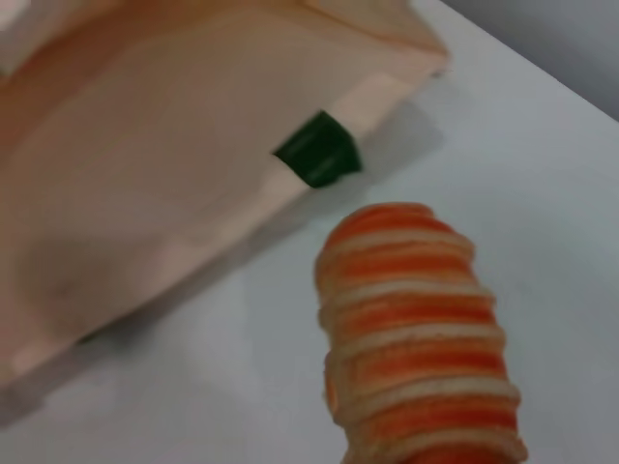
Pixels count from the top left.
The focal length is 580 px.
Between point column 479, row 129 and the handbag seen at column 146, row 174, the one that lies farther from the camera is point column 479, row 129.
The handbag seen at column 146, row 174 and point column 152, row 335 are 9.3 cm apart.
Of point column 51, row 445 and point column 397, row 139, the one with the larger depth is point column 397, row 139.
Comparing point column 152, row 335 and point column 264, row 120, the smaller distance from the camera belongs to point column 152, row 335.
